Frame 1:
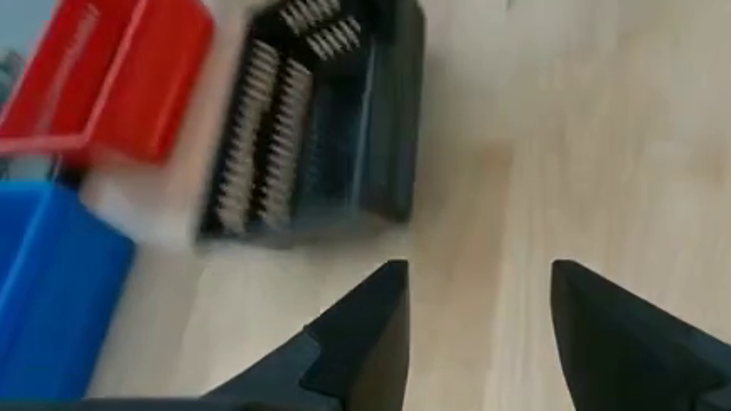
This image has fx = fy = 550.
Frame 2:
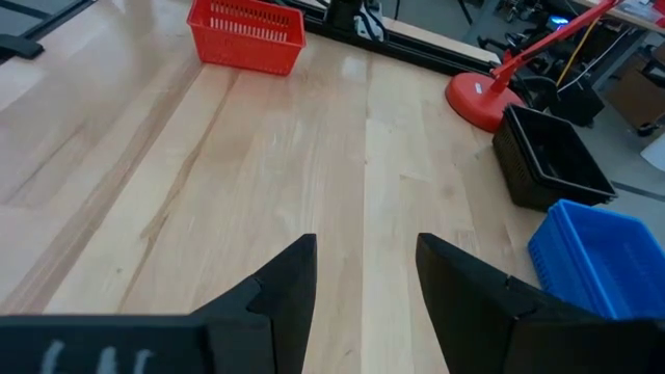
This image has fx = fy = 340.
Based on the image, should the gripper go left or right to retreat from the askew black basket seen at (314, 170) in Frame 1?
right
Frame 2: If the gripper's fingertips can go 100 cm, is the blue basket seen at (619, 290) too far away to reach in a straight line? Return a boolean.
false
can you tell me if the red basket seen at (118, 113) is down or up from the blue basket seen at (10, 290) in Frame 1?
up
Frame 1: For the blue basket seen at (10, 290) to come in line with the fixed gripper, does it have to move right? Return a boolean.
true
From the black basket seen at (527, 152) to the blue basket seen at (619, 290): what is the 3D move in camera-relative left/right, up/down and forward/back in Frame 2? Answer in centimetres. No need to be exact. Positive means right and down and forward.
+8, +16, -5
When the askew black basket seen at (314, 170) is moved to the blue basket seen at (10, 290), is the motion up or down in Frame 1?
down
